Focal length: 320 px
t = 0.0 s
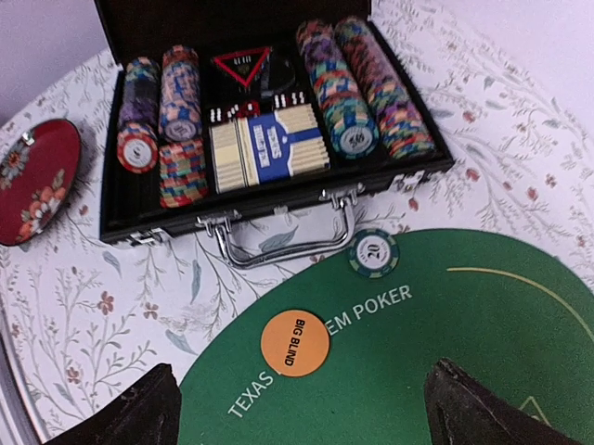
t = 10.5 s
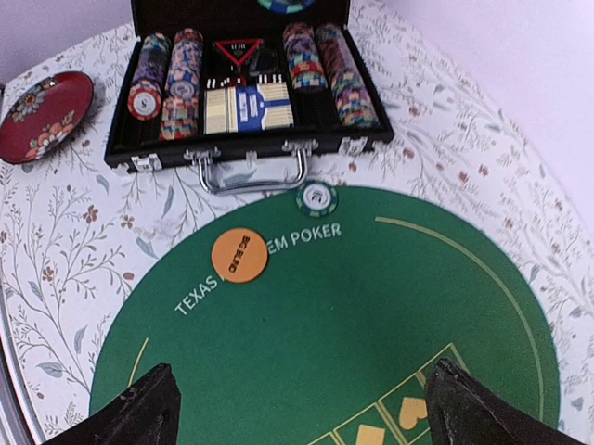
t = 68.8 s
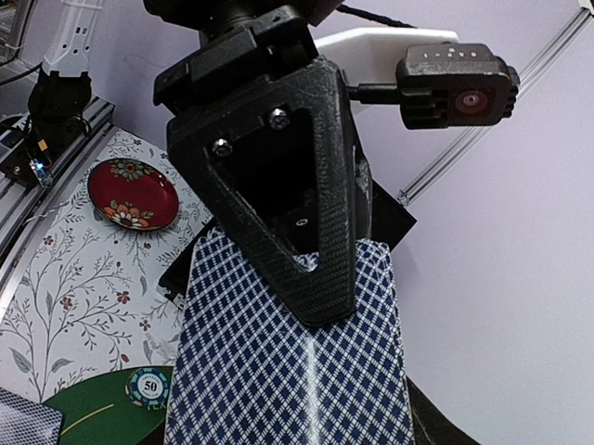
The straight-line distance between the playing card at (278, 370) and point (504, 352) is 0.574 m.
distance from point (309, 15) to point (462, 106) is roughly 0.098 m
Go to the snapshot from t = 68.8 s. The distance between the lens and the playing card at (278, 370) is 0.066 m.
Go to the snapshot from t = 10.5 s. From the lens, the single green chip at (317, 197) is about 0.301 m away.
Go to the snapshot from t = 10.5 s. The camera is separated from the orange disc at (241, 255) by 0.270 m.
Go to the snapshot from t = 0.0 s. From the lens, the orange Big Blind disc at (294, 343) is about 0.214 m away.
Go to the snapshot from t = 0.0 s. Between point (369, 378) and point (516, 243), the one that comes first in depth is point (369, 378).
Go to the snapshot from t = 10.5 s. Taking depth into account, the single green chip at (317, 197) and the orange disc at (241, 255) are 0.091 m apart.
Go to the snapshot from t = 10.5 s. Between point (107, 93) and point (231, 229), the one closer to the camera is point (231, 229).
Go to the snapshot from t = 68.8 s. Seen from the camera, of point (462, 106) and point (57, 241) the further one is point (57, 241).
